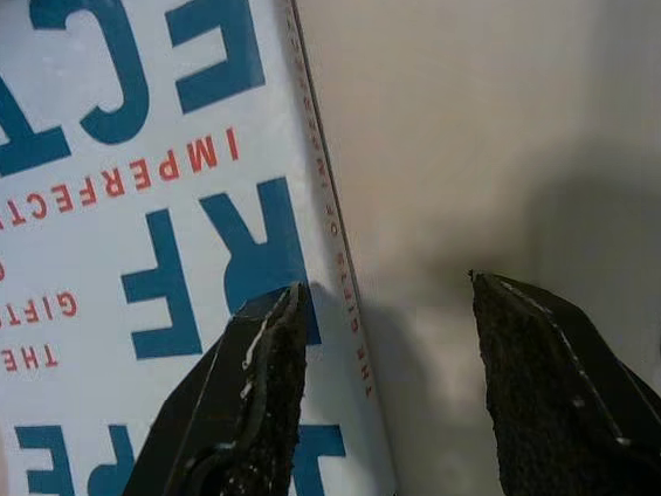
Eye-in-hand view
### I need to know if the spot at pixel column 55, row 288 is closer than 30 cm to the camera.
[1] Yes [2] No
[1]

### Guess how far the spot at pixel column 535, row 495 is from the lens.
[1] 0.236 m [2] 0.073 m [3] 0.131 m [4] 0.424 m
[2]

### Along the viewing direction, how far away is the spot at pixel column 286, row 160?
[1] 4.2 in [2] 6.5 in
[1]

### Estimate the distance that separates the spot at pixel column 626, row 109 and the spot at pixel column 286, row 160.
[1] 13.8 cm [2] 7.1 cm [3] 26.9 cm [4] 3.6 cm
[2]

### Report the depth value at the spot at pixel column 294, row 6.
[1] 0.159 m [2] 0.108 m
[2]

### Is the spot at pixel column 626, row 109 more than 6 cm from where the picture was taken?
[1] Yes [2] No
[1]

